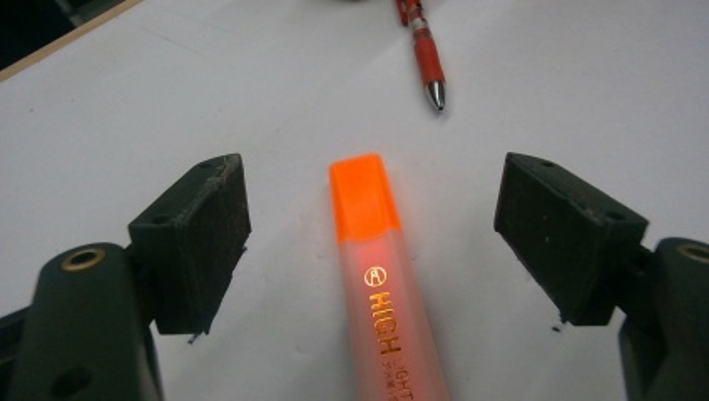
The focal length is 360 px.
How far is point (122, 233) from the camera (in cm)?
17.3
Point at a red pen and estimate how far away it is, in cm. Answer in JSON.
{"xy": [417, 19], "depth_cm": 21.4}
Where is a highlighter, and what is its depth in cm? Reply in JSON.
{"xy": [397, 366], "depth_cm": 10.0}
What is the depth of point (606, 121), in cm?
15.4
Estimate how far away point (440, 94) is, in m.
0.175
